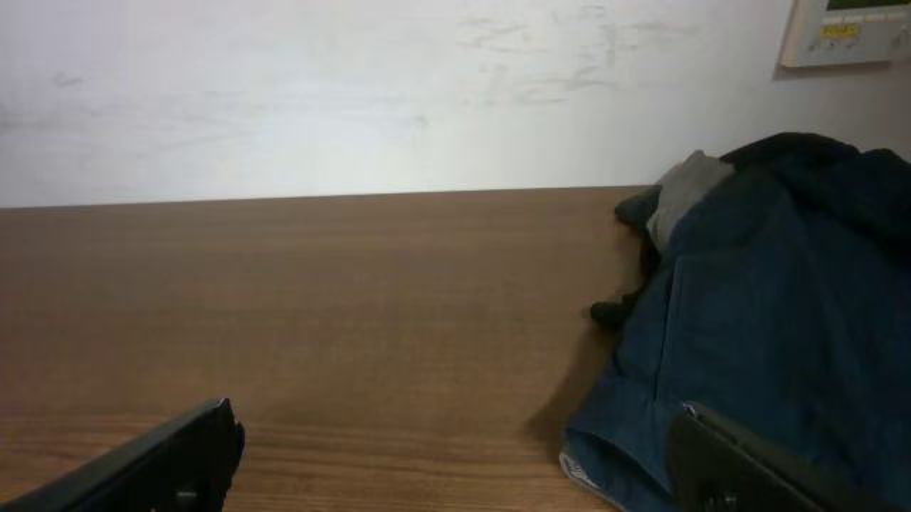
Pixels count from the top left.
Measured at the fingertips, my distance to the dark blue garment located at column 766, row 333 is 27.2 cm.
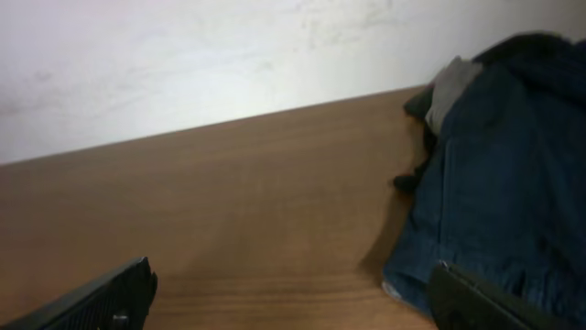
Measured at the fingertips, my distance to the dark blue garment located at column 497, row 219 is 25.2 cm.
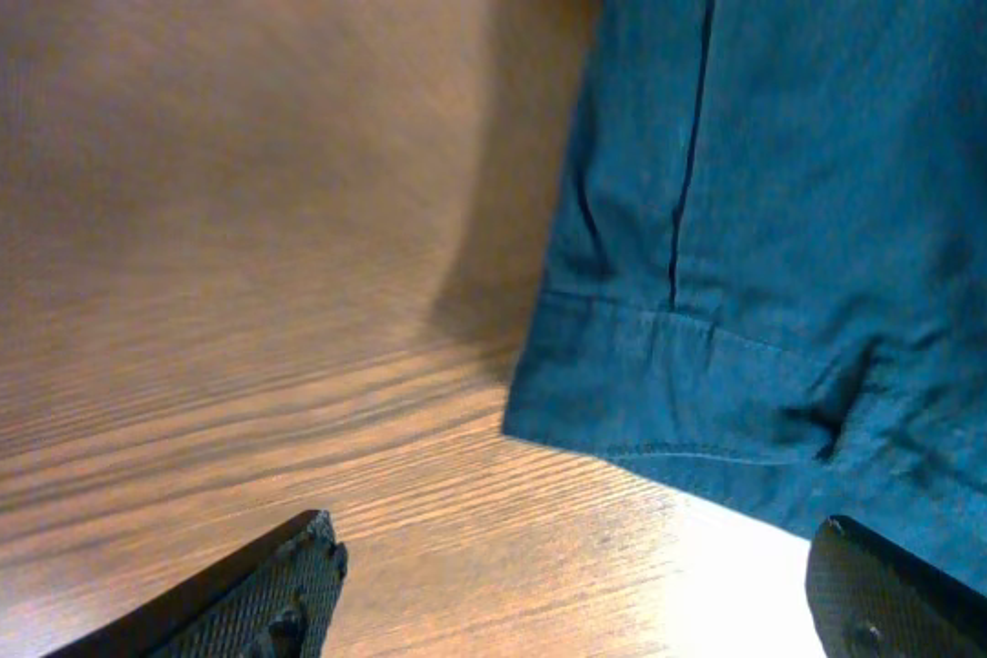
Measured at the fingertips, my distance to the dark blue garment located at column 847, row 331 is 13.2 cm.
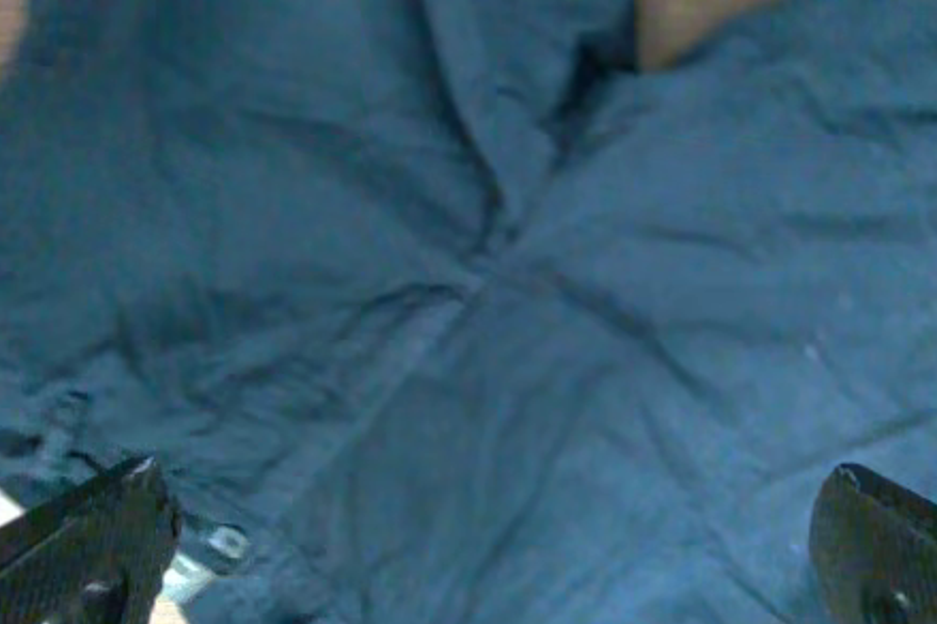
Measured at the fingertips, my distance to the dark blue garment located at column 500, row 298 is 24.2 cm.
